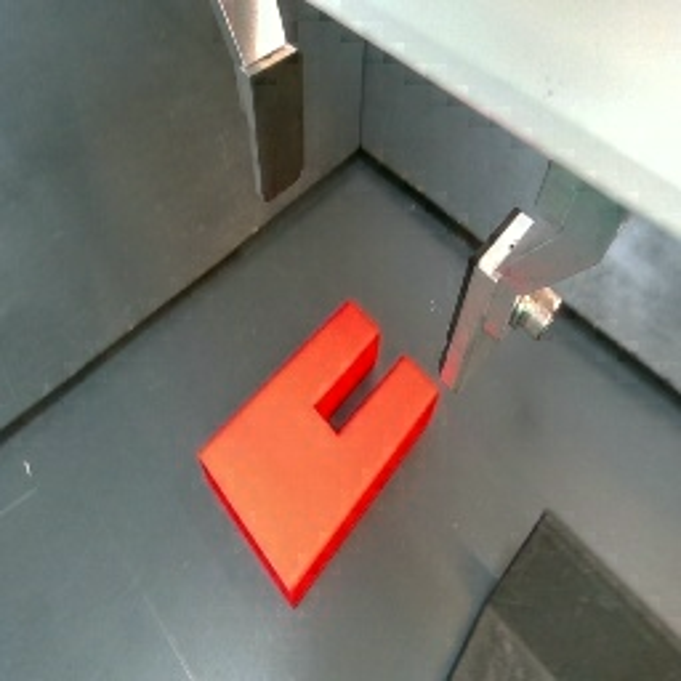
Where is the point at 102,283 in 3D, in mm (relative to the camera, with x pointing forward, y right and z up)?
(225, -125, 24)

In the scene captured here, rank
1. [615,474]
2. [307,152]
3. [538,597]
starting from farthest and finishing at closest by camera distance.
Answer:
[307,152] → [615,474] → [538,597]

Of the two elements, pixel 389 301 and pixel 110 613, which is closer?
pixel 110 613

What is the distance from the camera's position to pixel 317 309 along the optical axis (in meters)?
0.26

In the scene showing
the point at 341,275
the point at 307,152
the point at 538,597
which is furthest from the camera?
the point at 307,152

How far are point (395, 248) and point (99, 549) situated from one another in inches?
8.47

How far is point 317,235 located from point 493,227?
11.8 centimetres

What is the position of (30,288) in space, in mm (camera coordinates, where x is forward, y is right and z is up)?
(207, -152, 21)

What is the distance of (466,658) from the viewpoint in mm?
170

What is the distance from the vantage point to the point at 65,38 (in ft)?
0.69

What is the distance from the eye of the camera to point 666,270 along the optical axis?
0.24 meters

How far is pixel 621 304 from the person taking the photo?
0.24 m

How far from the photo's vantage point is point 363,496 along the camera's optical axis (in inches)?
7.23

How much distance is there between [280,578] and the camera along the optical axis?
16.5 centimetres

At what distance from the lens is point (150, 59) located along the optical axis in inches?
9.20

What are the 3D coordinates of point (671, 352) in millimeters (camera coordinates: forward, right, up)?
(234, 192, -4)

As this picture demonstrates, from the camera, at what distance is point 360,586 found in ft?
0.61

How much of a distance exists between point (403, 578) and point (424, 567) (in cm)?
1.1

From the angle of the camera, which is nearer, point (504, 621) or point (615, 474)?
point (504, 621)

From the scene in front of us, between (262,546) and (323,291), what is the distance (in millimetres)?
132

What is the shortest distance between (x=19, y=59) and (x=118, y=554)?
18.4 centimetres

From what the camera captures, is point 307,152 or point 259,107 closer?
point 259,107

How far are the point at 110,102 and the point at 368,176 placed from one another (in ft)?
0.58
